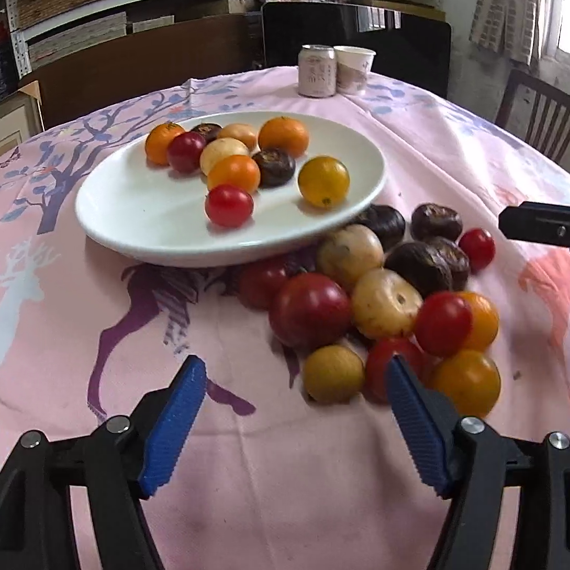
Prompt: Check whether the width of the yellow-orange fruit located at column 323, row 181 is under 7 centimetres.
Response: yes

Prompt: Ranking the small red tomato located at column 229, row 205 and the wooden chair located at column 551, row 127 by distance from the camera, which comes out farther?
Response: Of the small red tomato located at column 229, row 205 and the wooden chair located at column 551, row 127, the camera is farther from the wooden chair.

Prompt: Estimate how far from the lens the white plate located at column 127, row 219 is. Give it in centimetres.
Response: In this image, the depth of the white plate located at column 127, row 219 is roughly 22.7 centimetres.

